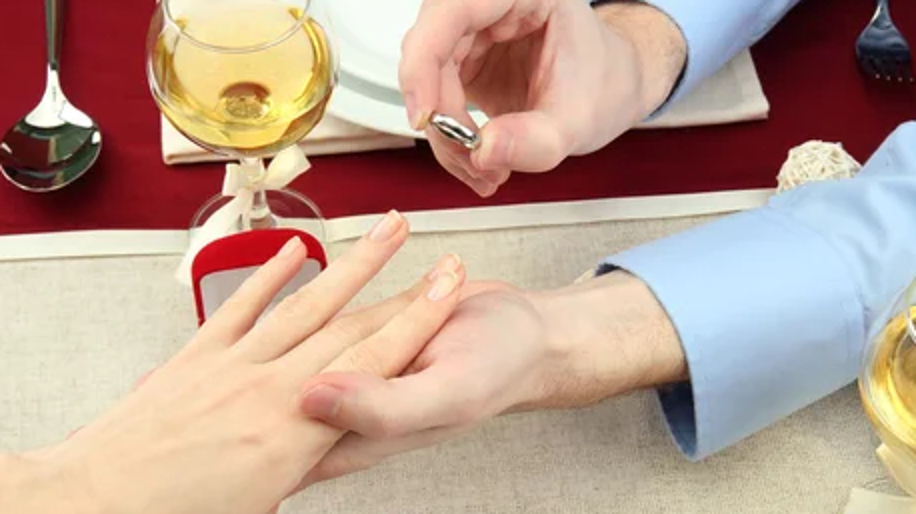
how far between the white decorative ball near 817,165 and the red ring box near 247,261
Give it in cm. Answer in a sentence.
The vector from the white decorative ball near 817,165 to the red ring box near 247,261 has a length of 28.1 centimetres.
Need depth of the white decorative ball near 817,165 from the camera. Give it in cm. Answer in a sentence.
The estimated depth of the white decorative ball near 817,165 from the camera is 93.1 centimetres.
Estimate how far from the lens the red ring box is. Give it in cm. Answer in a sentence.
The red ring box appears at a camera distance of 85.2 centimetres.
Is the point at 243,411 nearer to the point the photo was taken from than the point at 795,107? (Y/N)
Y
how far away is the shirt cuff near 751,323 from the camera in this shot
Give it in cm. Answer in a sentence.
From the look of it, the shirt cuff near 751,323 is 87.8 centimetres from the camera.
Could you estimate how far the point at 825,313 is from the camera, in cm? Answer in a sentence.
Along the camera's viewing axis, the point at 825,313 is 88.3 centimetres out.
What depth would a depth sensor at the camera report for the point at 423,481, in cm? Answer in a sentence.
The camera is separated from the point at 423,481 by 86.2 centimetres.
